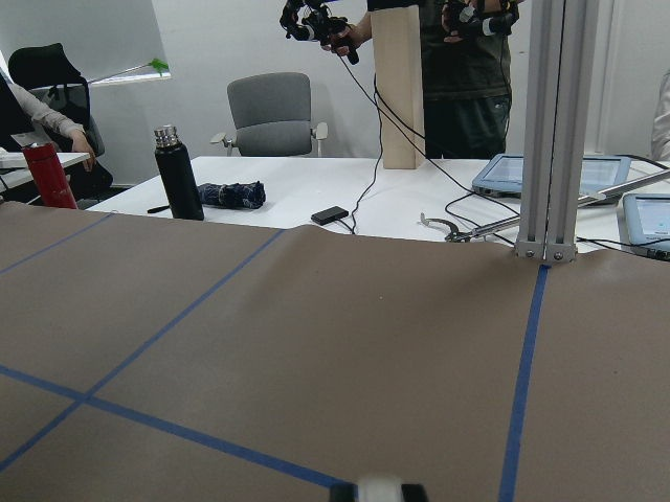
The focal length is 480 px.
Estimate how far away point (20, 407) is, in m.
0.49
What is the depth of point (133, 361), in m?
0.53
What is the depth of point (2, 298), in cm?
70.4
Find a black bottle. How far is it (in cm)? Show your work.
Pixel: (175, 169)
Endpoints: (162, 178), (192, 170)
Size in pixels = sqrt((192 - 162)**2 + (178 - 170)**2) = 31 px
True size ~ 6.9 cm
Distance = focal length * true size / size in pixels = 480 * 6.9 / 31 = 106.8 cm
